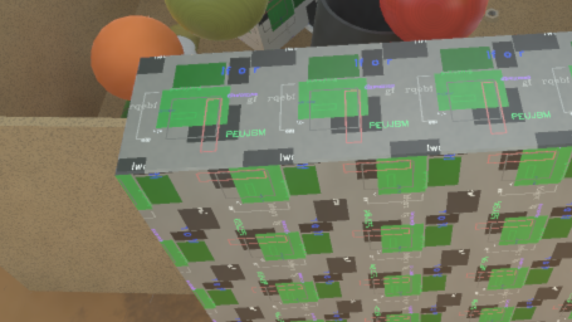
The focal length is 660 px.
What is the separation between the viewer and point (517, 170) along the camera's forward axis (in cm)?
22.8

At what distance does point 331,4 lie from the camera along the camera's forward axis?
20.35 inches

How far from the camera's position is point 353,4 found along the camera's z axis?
52.9 centimetres

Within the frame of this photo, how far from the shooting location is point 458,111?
0.750 ft

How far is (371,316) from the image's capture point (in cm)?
35.0

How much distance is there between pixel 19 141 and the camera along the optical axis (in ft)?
1.198
